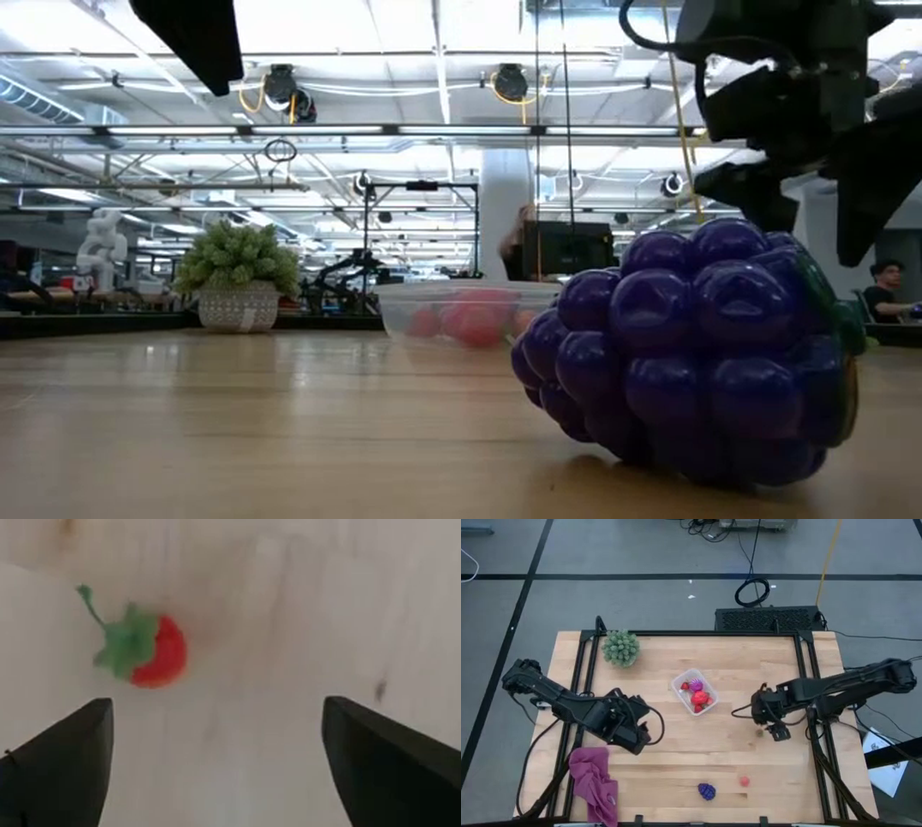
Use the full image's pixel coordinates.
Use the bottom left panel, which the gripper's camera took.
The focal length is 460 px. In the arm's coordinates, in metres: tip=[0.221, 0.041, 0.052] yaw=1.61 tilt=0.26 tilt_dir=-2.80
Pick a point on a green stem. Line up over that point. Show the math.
Green stem: pixel (142, 646)
Going straight down, the gripper lands at: (214, 669)
Gap right in the picture ≈ -0.027 m
Gap up in the picture ≈ 0.009 m
Picture right, in the arm's axes = (cos(yaw), sin(yaw)) = (cos(1.61), sin(1.61)) = (-0.039, 0.999)
Picture up, in the arm's axes = (-sin(yaw), cos(yaw)) = (-0.999, -0.039)
Move = gap right * picture right + gap up * picture up = -0.027 * (-0.039, 0.999) + 0.009 * (-0.999, -0.039) = (-0.008, -0.027) m
Target = tip + move = (0.221, 0.041) + (-0.008, -0.027) = (0.213, 0.014) m
Length of the move = sqrt((-0.008)^2 + (-0.027)^2) = 0.028 m
Lined up already (within 0.02 m)? 0.028 >= 0.02, so no
